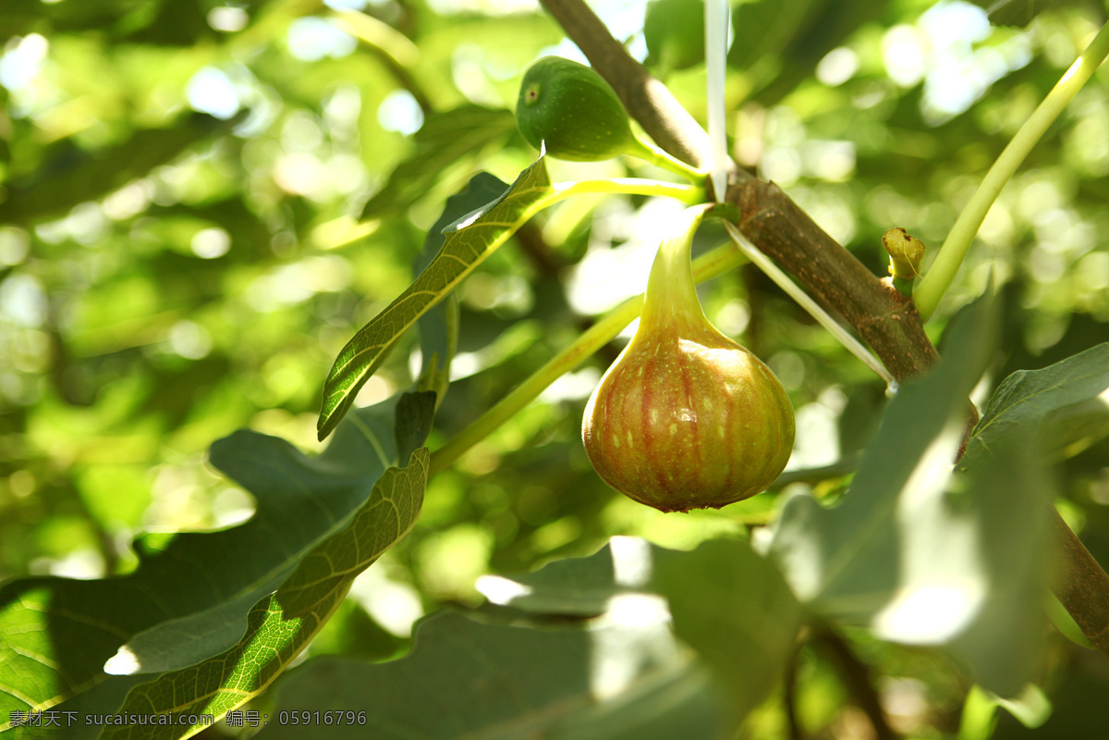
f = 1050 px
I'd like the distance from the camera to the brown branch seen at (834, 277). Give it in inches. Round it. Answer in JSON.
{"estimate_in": 10}
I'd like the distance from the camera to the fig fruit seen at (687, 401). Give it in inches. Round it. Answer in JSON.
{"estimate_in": 9}
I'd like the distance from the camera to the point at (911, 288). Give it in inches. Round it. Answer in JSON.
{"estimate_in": 10}
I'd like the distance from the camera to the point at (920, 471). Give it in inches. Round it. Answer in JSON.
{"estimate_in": 7}
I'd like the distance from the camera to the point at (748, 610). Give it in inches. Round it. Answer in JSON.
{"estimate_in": 6}
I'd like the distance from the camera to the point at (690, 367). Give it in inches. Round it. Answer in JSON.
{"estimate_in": 9}
